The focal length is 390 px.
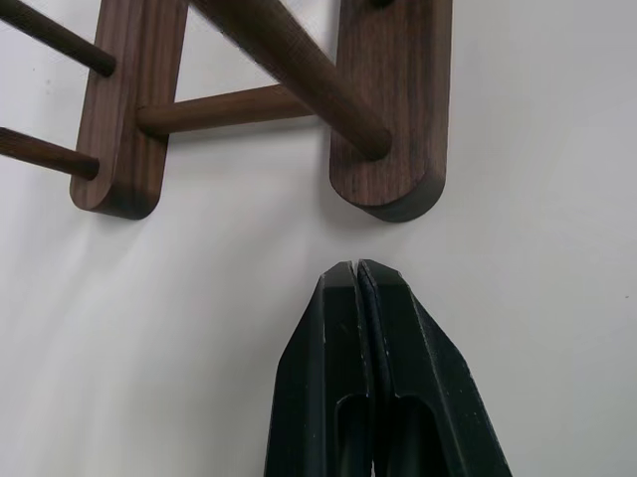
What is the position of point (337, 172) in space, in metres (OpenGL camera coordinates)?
(0.005, 0.018, -0.104)

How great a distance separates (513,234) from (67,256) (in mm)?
192

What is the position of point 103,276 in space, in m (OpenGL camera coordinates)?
(-0.095, -0.016, -0.173)

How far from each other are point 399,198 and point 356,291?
1.15 inches

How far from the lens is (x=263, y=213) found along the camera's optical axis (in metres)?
0.129

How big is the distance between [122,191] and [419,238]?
0.118 m

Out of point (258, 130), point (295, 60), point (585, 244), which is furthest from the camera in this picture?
point (258, 130)

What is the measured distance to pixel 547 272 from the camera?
91mm

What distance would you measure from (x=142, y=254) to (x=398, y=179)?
0.116 meters

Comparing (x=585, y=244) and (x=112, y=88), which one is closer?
(x=585, y=244)

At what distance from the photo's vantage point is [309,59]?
0.066 metres

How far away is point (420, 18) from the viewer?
0.100 metres

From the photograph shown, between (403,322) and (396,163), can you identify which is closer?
(403,322)

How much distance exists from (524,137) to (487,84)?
0.060 ft

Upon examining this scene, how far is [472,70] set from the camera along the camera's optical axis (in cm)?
10.5

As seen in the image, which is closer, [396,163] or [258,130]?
[396,163]

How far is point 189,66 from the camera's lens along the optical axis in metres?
0.170

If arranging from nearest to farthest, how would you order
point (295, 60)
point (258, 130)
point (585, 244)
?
point (295, 60)
point (585, 244)
point (258, 130)

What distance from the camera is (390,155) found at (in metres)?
0.097

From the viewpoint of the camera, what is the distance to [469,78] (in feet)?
0.345

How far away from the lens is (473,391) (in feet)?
0.204

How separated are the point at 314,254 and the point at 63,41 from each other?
0.431 ft

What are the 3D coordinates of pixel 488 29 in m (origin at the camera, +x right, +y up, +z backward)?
(0.046, 0.057, -0.104)
